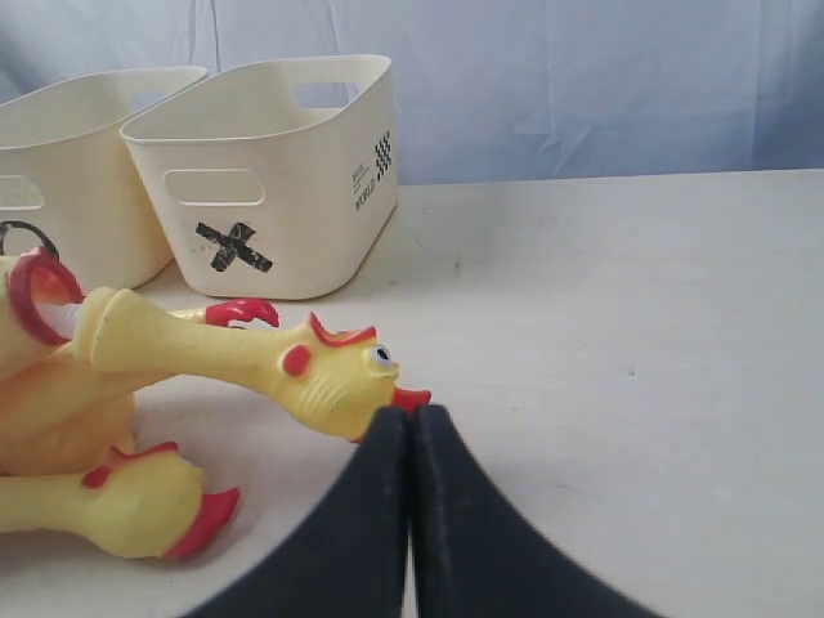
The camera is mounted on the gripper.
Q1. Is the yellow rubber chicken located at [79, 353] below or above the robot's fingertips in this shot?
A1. above

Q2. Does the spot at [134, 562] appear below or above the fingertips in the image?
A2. below

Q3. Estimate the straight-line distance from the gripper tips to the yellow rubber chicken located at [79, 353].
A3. approx. 23.4 cm

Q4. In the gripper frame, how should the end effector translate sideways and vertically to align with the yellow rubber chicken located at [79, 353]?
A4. 15.1 cm left, then 6.3 cm down

